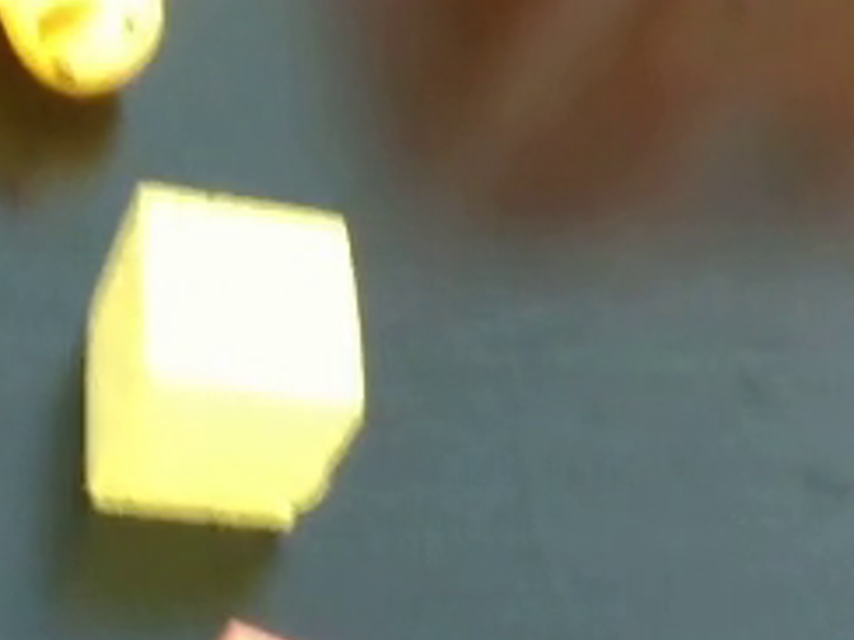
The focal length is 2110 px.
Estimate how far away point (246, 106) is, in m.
0.426
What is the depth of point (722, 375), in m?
0.420
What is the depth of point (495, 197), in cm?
43.2
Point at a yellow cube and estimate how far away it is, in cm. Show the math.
Pixel: (225, 326)
Endpoints: (210, 518), (243, 202)
Size in the image = sqrt((243 - 210)^2 + (518 - 202)^2) = 318 px
Actual size: about 5.3 cm
Distance = focal length * actual size / size in the image = 2110 * 5.3 / 318 = 35.2 cm
